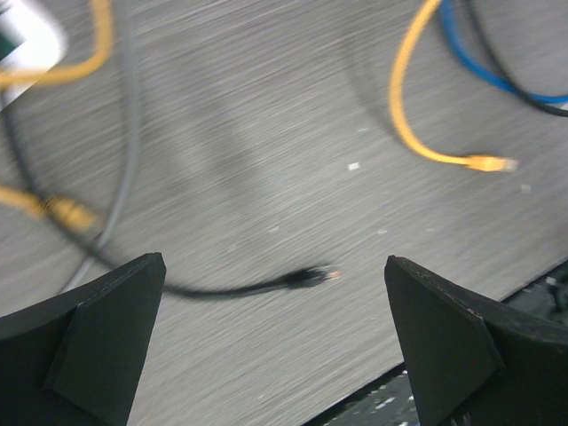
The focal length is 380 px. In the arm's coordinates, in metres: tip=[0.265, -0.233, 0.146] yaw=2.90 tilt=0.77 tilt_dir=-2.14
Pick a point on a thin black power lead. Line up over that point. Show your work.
Thin black power lead: pixel (495, 62)
Going straight down, the gripper lands at: (219, 211)
Gap right in the image ≈ 0.239 m
Gap up in the image ≈ 0.120 m
Image right, in the arm's axes = (cos(yaw), sin(yaw)) = (cos(2.90), sin(2.90)) = (-0.971, 0.239)
Image up, in the arm's axes = (-sin(yaw), cos(yaw)) = (-0.239, -0.971)
Move = gap right * image right + gap up * image up = 0.239 * (-0.971, 0.239) + 0.120 * (-0.239, -0.971) = (-0.261, -0.059) m
Goal = tip + move = (0.265, -0.233) + (-0.261, -0.059) = (0.004, -0.292) m
Distance to move = sqrt((-0.261)^2 + (-0.059)^2) = 0.268 m
Lined up already (within 0.02 m)? 0.268 >= 0.02, so no
